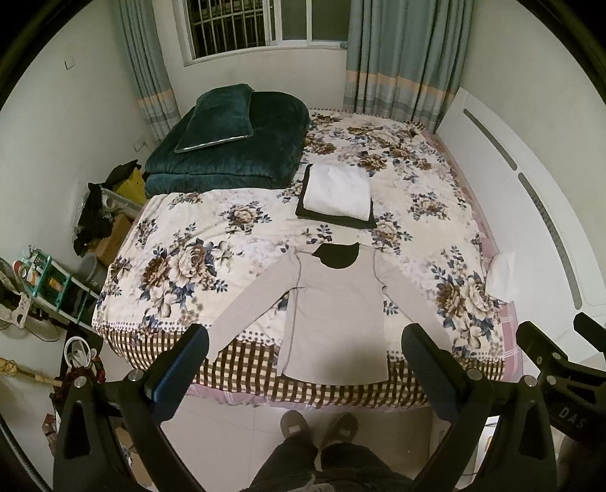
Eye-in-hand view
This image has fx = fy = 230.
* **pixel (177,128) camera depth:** 1.055 m
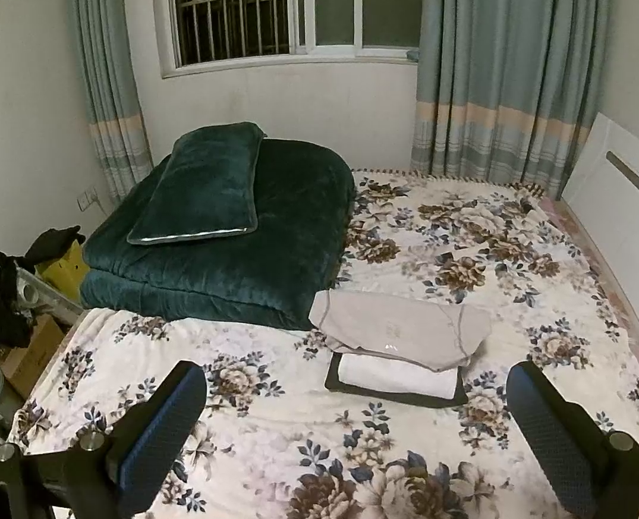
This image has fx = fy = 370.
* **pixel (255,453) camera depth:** 0.657 m
